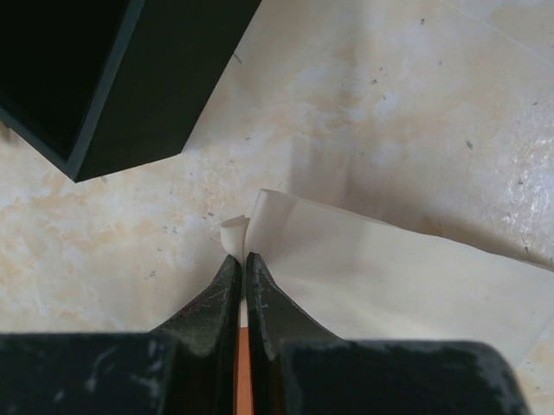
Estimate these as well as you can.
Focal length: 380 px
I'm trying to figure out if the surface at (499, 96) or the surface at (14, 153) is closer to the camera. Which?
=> the surface at (499, 96)
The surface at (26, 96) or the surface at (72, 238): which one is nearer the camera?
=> the surface at (26, 96)
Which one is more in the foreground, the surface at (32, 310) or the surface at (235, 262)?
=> the surface at (235, 262)
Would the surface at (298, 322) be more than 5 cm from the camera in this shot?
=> yes
